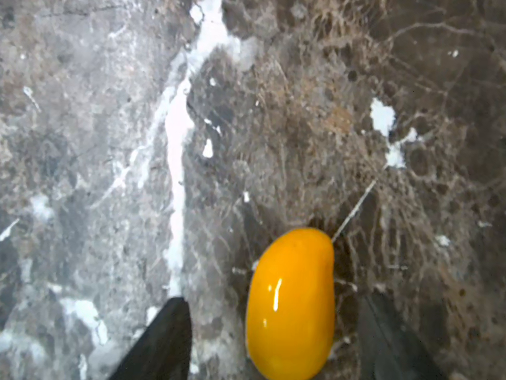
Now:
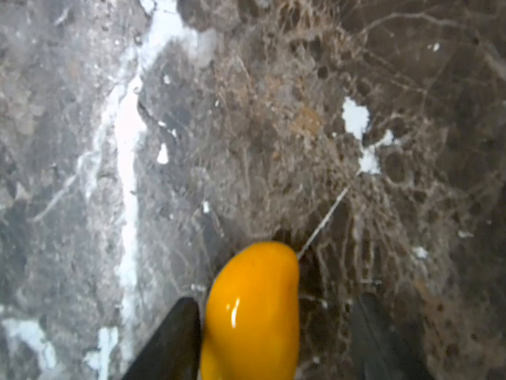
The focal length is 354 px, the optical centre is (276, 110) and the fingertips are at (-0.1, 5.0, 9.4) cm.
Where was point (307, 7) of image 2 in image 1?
[338, 17]
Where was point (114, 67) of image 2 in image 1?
[166, 70]
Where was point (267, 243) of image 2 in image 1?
[305, 229]
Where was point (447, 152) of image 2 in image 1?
[467, 148]
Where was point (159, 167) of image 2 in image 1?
[205, 160]
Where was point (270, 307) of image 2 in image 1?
[308, 287]
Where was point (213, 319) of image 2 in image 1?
[257, 299]
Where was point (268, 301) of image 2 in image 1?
[307, 282]
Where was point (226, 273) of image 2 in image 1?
[268, 255]
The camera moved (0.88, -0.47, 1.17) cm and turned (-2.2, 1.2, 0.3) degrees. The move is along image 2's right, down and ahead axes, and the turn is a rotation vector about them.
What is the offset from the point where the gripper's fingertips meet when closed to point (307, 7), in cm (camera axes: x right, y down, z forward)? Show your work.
Same point in image 1: (338, 17)
Lens distortion: small
Without the rotation = (338, 17) rotated by (2.2, -1.2, -0.3) degrees = (330, 2)
Disparity in x = 330 - 307 = 23 px
Pixels from centre = 330 - 276 = 54 px
Depth = (focal length × move right - pixels from centre × move ahead) / disparity = (354 × 0.88 - 54 × 1.17) / 23 = (311.52 - 63.18) / 23 = 248.34 / 23 = 10.8 cm
Right of the camera ≈ 1.0 cm
Down from the camera ≈ -2.9 cm
From the fingertips = (right, down, depth) - fingertips = (1.0, -2.9, 10.8) - (-0.1, 5.0, 9.4) = (1.1, -7.9, 1.4) cm
If I closed now, would that point be between the fingertips? no
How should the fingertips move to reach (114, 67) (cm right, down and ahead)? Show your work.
Same point in image 1: (166, 70)
Lens distortion: small
Without the rotation = (166, 70) rotated by (2.2, -1.2, -0.3) degrees = (157, 56)
Disparity in x = 157 - 114 = 43 px
Pixels from centre = 157 - 276 = -119 px
Depth = (focal length × move right - pixels from centre × move ahead) / disparity = (354 × 0.88 - (-119) × 1.17) / 43 = (311.52 - (-139.23)) / 43 = 450.75 / 43 = 10.5 cm
Right of the camera = (x - centre x) × depth / focal length = (114 - 276) × 10.5 / 354 = -4.8 cm
Down from the camera = (y - centre y) × depth / focal length = (67 - 110) × 10.5 / 354 = -1.3 cm
From the fingertips = (right, down, depth) - fingertips = (-4.8, -1.3, 10.5) - (-0.1, 5.0, 9.4) = (-4.7, -6.3, 1.1) cm
If I closed now, would that point be between the fingertips? no
